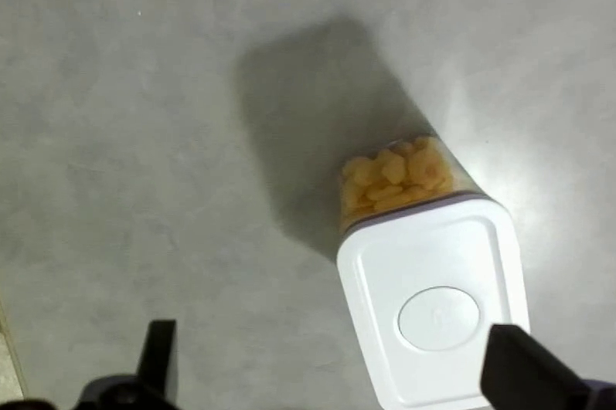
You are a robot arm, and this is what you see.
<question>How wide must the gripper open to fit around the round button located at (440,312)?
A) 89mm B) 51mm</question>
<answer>B</answer>
